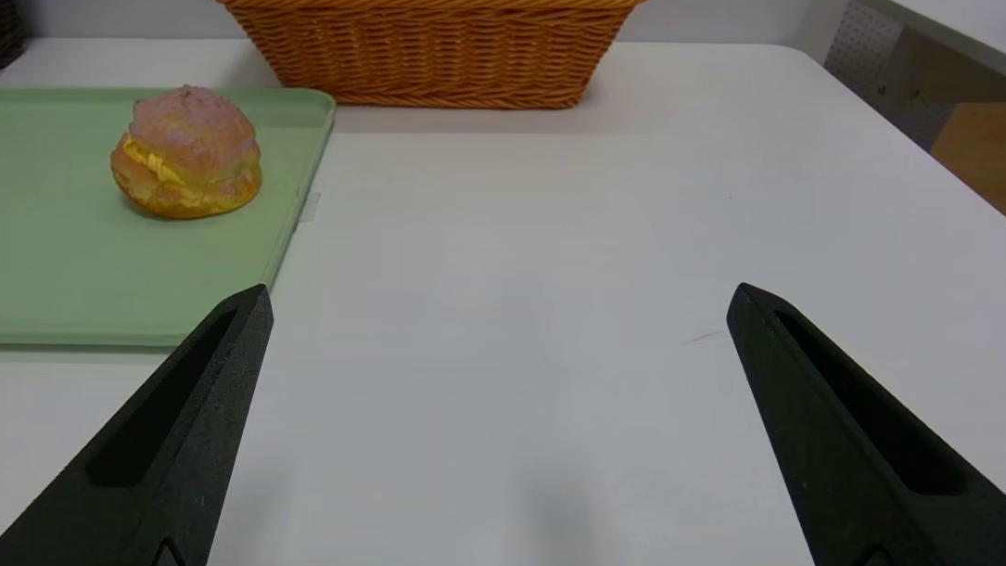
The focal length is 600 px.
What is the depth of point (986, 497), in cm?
7.1
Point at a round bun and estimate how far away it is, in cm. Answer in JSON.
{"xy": [187, 150], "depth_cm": 31.4}
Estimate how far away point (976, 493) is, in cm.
7.2
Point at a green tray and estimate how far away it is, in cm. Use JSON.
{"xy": [6, 254], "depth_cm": 31.4}
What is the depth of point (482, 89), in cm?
44.0
